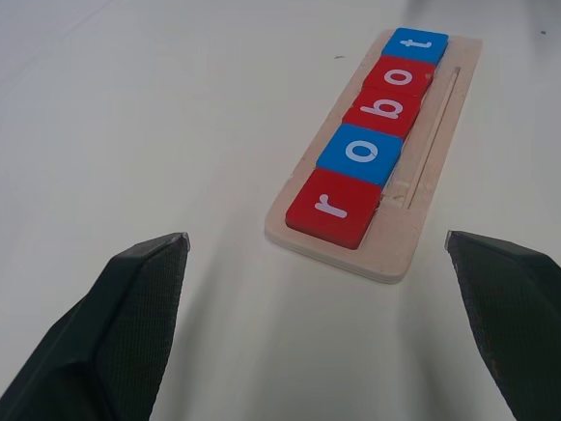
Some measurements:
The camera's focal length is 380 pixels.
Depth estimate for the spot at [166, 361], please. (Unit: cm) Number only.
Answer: 8.6
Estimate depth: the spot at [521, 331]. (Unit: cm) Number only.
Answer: 7.1
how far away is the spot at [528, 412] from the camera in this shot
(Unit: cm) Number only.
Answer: 7.0
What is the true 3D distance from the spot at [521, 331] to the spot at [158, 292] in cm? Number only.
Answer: 7.4
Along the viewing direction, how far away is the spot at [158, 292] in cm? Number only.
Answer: 8.3
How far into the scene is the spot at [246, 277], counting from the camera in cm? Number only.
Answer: 14.8
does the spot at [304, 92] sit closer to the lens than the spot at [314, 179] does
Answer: No
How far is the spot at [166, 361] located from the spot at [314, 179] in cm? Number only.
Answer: 9.2
